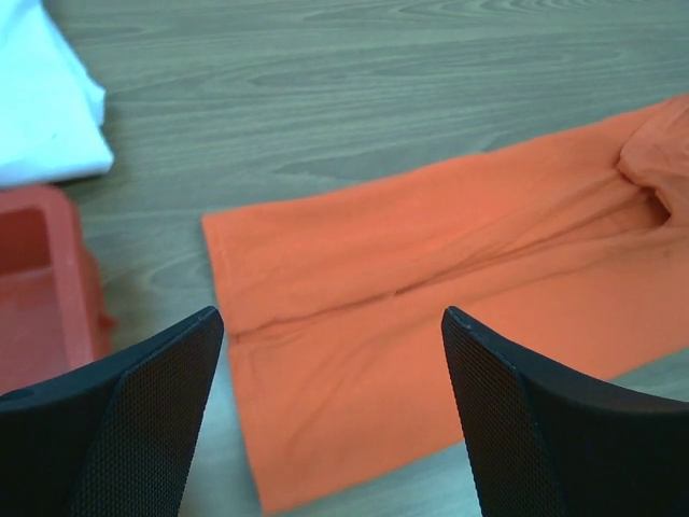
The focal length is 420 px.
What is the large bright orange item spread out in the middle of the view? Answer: A piece of cloth
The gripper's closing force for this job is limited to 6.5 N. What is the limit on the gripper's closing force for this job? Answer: The closing force is limited to 6.5 N.
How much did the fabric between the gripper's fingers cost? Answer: Can't tell from the photo
Distance of the spot at (x=553, y=337) from camera < 10 centimeters? Reply YES or NO. Answer: NO
does the spot @ (x=38, y=97) sit further than 10 centimeters away from the lens
Reply YES or NO. Answer: YES
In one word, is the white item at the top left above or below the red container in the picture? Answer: Above
